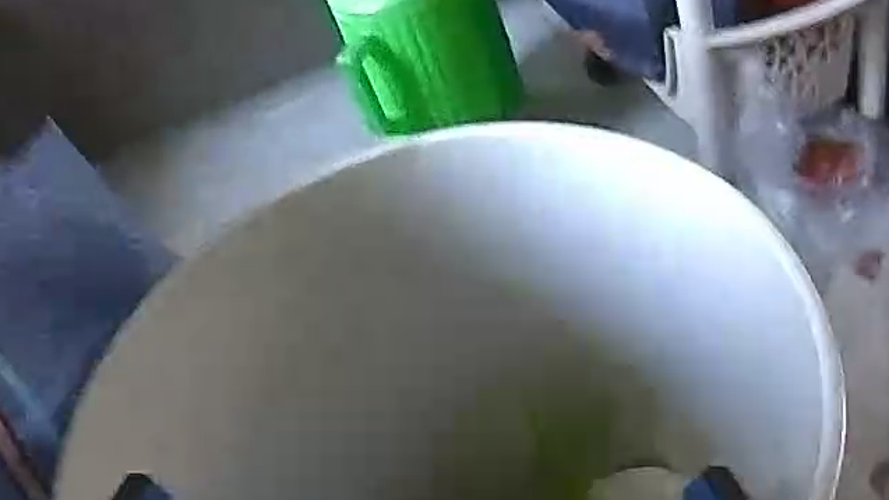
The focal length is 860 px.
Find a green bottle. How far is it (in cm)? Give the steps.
Location: (419, 57)
Edge pixels: (338, 26), (473, 1)
Apparent size = √((473 - 338)² + (26 - 1)²) = 137 px
True size ≈ 13.3 cm
Depth = focal length · true size / apparent size = 860 · 13.3 / 137 = 83.5 cm
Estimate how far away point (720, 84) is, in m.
0.726
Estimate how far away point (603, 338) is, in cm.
29.2
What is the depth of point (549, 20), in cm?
114.6
